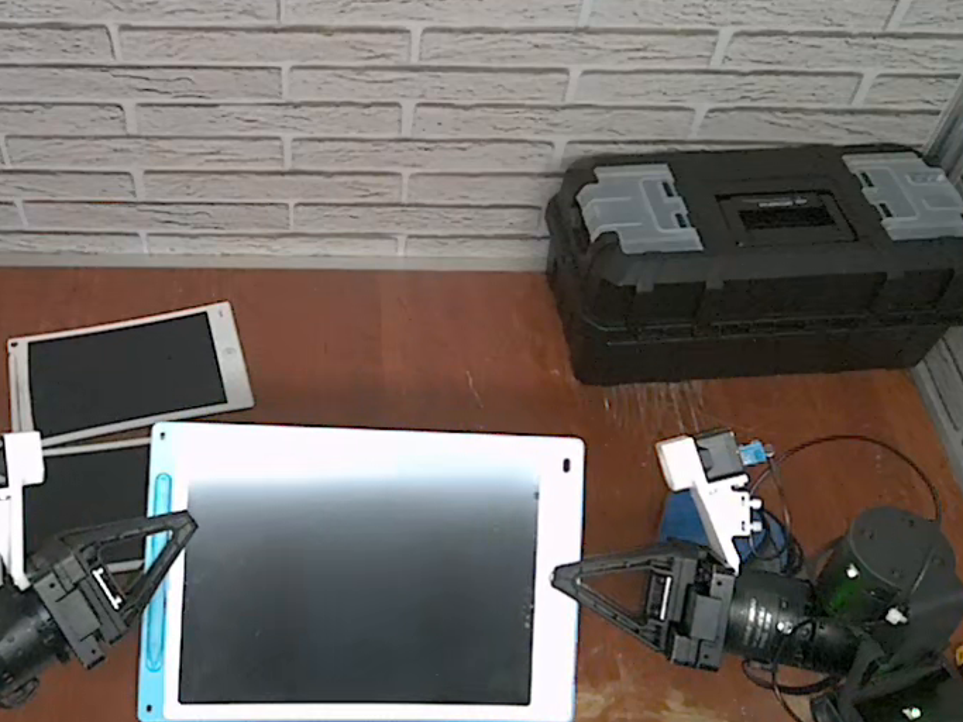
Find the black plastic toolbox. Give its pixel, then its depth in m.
(780, 261), 1.001 m
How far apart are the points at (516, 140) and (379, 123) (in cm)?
15.5
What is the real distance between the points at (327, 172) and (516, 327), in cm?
28.2
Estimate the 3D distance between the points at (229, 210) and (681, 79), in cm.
52.4
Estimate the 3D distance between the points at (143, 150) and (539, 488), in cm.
68.1
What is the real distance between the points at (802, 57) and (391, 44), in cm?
42.8
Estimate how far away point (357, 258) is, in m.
1.26
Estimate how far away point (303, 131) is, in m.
1.13
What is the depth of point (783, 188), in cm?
107.1
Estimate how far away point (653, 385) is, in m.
1.12
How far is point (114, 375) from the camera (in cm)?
112.8
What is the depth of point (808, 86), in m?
1.09
